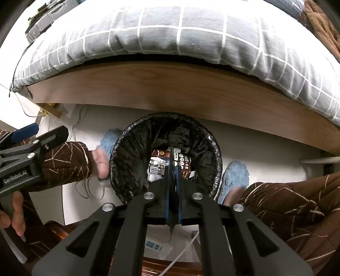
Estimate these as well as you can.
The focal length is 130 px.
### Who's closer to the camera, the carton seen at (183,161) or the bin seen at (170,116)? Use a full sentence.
From the camera's viewpoint, the closer of the carton seen at (183,161) and the bin seen at (170,116) is the bin.

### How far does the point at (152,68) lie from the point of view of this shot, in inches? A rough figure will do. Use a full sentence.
Relative to the camera, the point at (152,68) sits at a depth of 8 in.

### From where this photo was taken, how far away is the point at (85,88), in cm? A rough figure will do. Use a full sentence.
The point at (85,88) has a depth from the camera of 28 cm.

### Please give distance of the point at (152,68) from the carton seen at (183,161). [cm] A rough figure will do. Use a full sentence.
Measured in 3D, the distance from the point at (152,68) to the carton seen at (183,161) is 36 cm.

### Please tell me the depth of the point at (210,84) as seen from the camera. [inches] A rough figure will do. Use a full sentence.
From where the picture was taken, the point at (210,84) is about 8 in away.

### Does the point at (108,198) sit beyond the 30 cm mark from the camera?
Yep.

